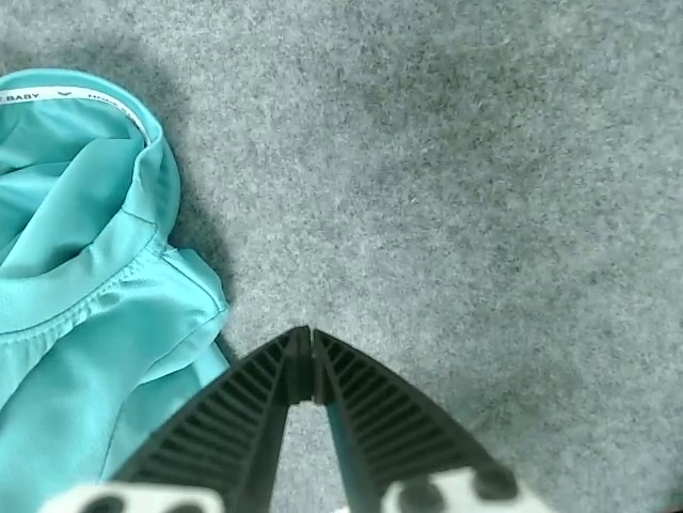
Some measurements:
- What's the camera depth reading for point (x=199, y=323)? I need it in inches. Leave out the unit.
= 8.9
- camera distance: point (x=260, y=162) less than point (x=130, y=197)? (yes/no)
= no
- Along the viewing direction, how far away is point (x=616, y=434)? I need it in inches. Leave out the unit.
= 9.7
- Would you say point (x=580, y=133) or point (x=33, y=320) is farther from the camera?
= point (x=580, y=133)
- Work out how far point (x=664, y=309) is from the camera's viewpoint. I need it in inches. Leave out the unit.
= 9.3
- Distance of point (x=33, y=320) relative to point (x=260, y=162)? I need it in inches. Leave out the unit.
= 4.6
